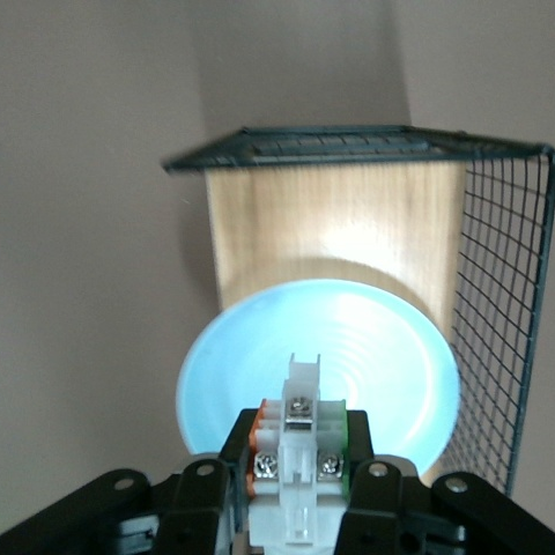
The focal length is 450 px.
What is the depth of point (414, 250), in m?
0.284
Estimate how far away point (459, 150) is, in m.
0.203
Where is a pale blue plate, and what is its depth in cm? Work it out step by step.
Location: (328, 341)
Edges: (185, 359), (459, 384)
Size in the image = sqrt((459 - 185)^2 + (384 - 359)^2) = 275 px
Real size ≈ 17.7 cm
Depth = focal length * real size / size in the image = 450 * 17.7 / 275 = 29.0 cm
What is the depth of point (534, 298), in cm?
20.0
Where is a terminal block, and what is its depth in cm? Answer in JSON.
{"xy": [302, 452], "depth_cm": 13.0}
